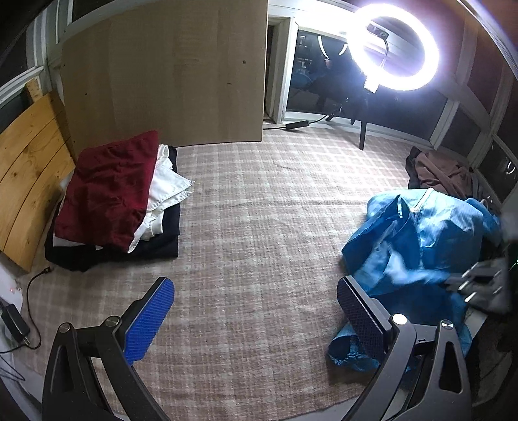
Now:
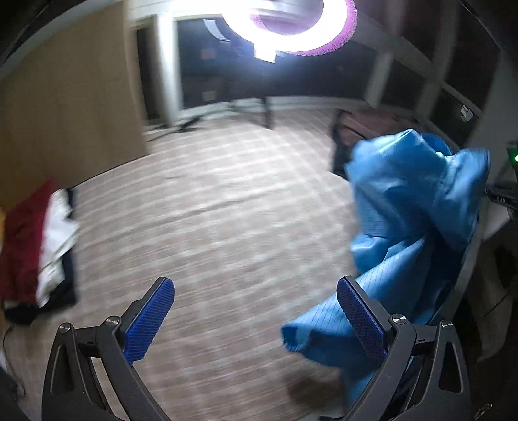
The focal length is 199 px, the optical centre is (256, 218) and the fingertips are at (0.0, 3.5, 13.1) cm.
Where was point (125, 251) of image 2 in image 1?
[241, 220]
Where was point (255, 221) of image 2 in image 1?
[359, 222]
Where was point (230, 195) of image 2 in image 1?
[339, 196]
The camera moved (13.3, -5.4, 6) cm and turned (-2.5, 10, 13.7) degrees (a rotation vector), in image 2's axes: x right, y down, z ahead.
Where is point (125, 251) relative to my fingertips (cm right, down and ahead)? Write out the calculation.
In image 1: (241, 220)
Lens distortion: too large to triangulate
Estimated depth ≈ 26.9 cm
Right of the camera ≈ -21.2 cm
Down from the camera ≈ 5.3 cm
From the fingertips = (right, down, depth) - fingertips = (-21.2, 5.3, 26.9) - (0.0, 3.5, 13.1) = (-21.2, 1.8, 13.8) cm
Would closing now pinch that exact spot? no
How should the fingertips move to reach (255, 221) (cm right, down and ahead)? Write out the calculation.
In image 1: (359, 222)
Lens distortion: too large to triangulate
Estimated depth ≈ 32.1 cm
Right of the camera = (x - centre x) × depth / focal length = (255 - 256) × 32.1 / 199 = -0.2 cm
Down from the camera = (y - centre y) × depth / focal length = (221 - 218) × 32.1 / 199 = 0.5 cm
From the fingertips = (right, down, depth) - fingertips = (-0.2, 0.5, 32.1) - (0.0, 3.5, 13.1) = (-0.2, -3.0, 19.0) cm
Would closing now pinch that exact spot? no
